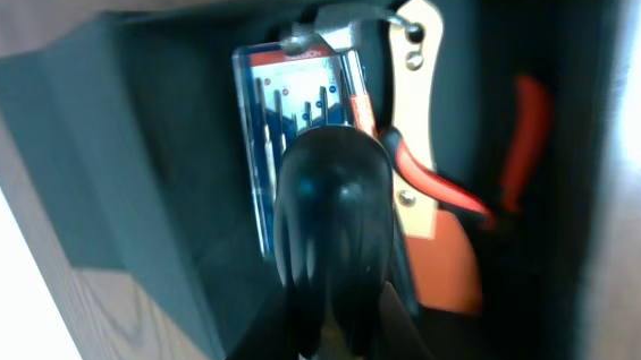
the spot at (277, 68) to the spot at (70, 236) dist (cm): 28.0
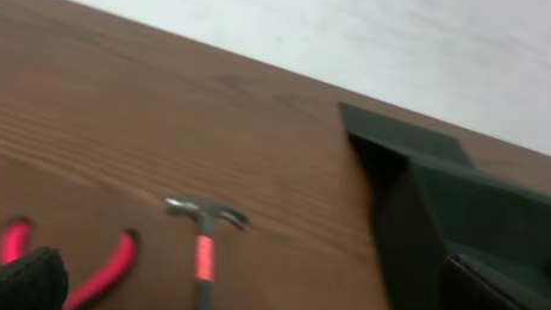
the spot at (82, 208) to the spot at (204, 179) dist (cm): 10.8
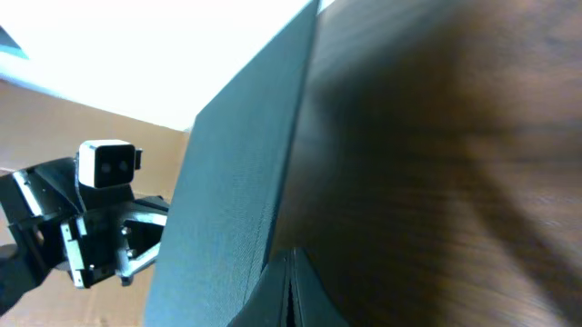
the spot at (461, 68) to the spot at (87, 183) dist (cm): 30.5
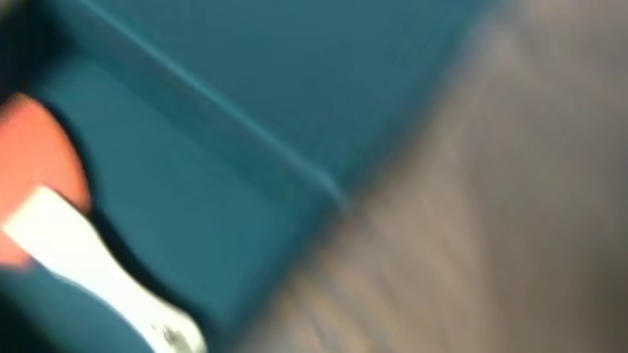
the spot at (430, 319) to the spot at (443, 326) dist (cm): 0.8
